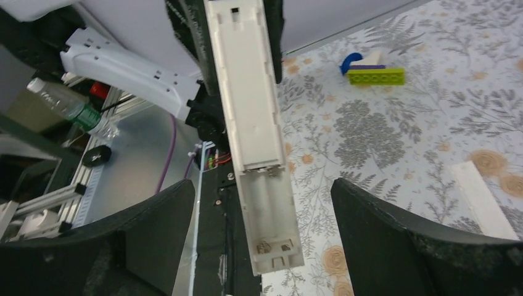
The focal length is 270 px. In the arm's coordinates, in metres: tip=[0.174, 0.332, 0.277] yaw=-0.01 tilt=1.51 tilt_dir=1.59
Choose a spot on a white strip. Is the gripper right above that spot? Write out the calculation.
White strip: at (489, 216)
Where the gripper would land: (262, 183)
Gap right in the image ≈ 0.175 m
Gap up in the image ≈ 0.053 m (measured in the arm's xy plane; from this camera angle, the point appears below the landing spot)
Image right, in the arm's axes = (cos(yaw), sin(yaw)) = (cos(-0.01), sin(-0.01)) = (1.000, -0.010)
Image up, in the arm's axes = (-sin(yaw), cos(yaw)) = (0.010, 1.000)
Move = gap right · image right + gap up · image up = 0.175 · (1.000, -0.010) + 0.053 · (0.010, 1.000) = (0.176, 0.051) m
Target = tip + move = (0.174, 0.332) + (0.176, 0.051) = (0.350, 0.383) m
Length of the move = √(0.176² + 0.051²) = 0.183 m
Lined up (within 0.02 m)? 0.183 ≥ 0.02, so no
